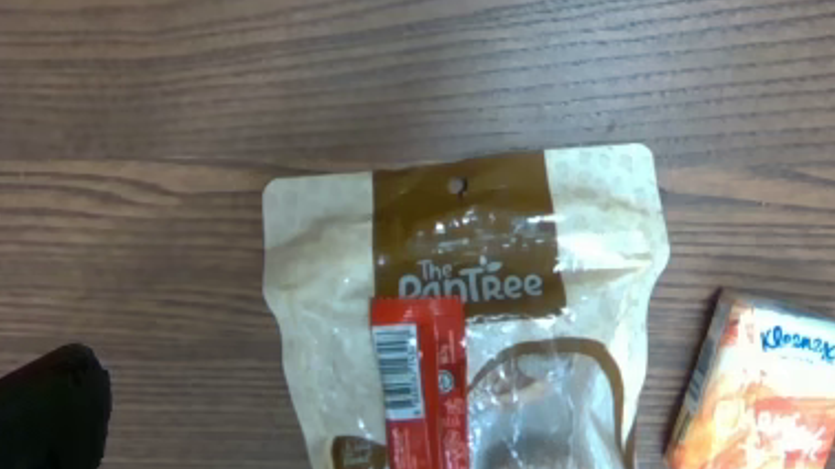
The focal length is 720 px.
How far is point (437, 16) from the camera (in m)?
0.29
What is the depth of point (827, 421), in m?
0.26
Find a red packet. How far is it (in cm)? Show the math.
Pixel: (417, 326)
Opposite edges: (386, 415), (465, 412)
Size in the image = √((465 − 386)² + (415 − 412)²) = 79 px
True size ≈ 2.8 cm
Depth = focal length × true size / size in the image = 720 × 2.8 / 79 = 25.5 cm
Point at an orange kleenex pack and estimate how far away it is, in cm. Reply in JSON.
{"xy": [778, 355], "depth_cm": 26.4}
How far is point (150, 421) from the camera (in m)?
0.28
